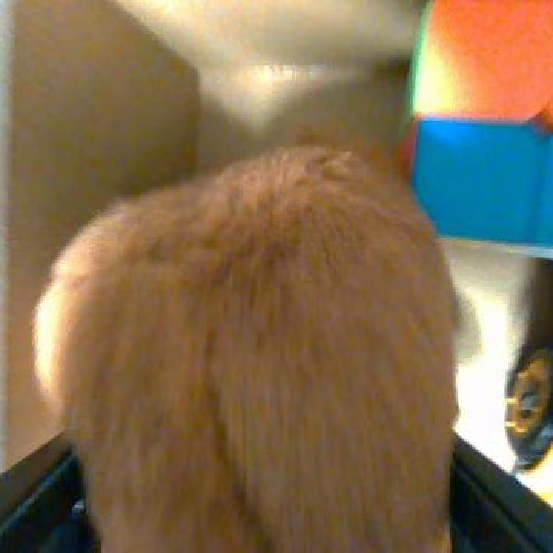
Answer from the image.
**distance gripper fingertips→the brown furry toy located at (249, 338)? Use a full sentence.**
The brown furry toy located at (249, 338) lies roughly 3.4 centimetres from the fingertips.

